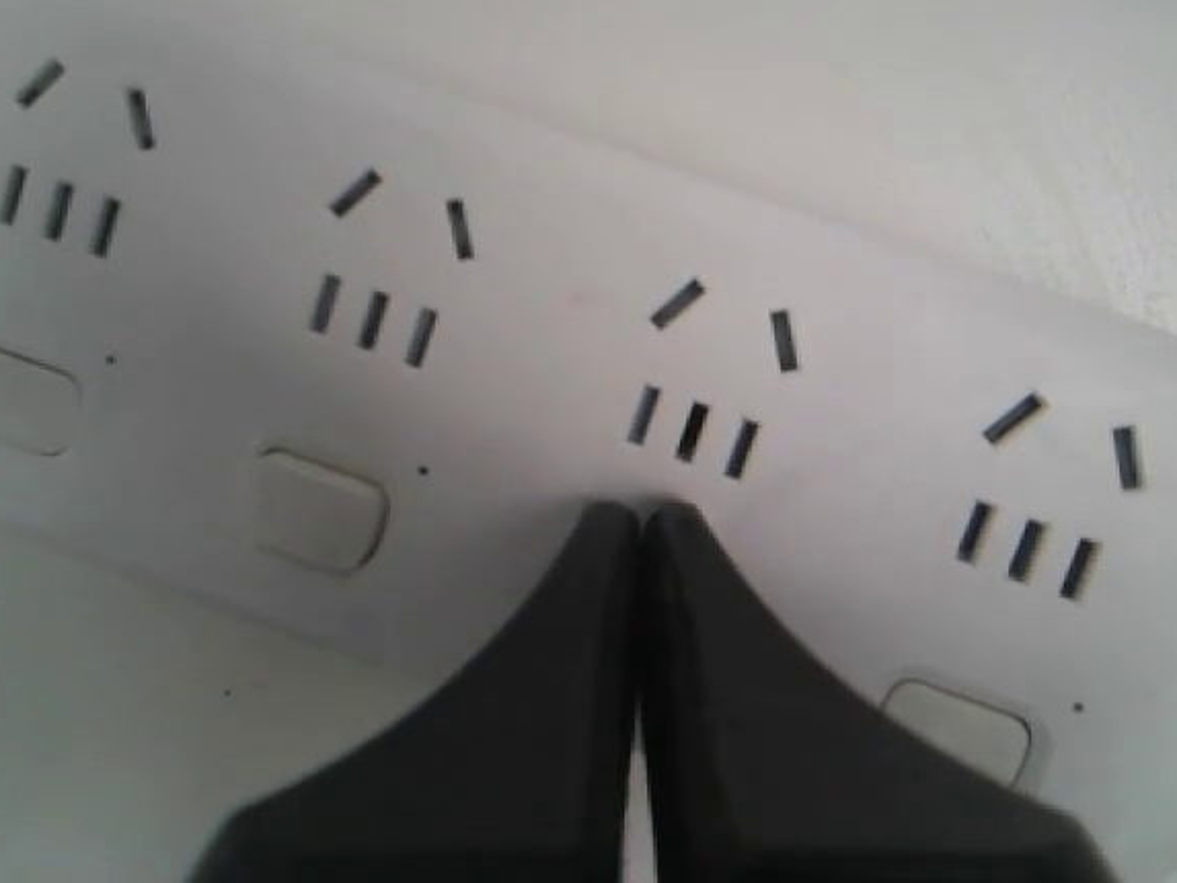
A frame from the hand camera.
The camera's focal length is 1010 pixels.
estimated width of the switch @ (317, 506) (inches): 0.7
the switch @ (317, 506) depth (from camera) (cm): 13.1
